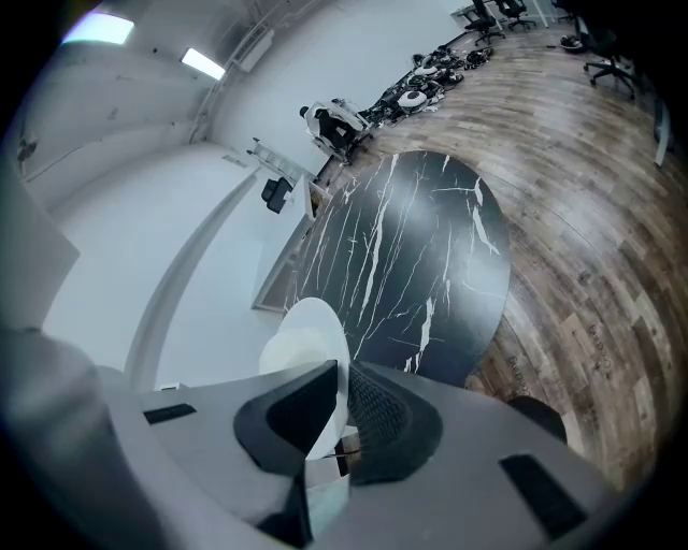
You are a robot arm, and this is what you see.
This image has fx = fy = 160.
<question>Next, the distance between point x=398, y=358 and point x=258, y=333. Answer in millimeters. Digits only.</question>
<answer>1291</answer>
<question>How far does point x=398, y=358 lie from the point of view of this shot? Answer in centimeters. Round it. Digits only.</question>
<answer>24</answer>
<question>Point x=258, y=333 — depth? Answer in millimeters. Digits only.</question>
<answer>1207</answer>
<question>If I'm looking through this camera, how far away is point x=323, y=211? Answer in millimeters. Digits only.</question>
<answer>721</answer>
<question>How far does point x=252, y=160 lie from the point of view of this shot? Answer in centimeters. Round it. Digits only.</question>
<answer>309</answer>
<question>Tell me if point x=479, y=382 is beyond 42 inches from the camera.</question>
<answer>Nope.</answer>
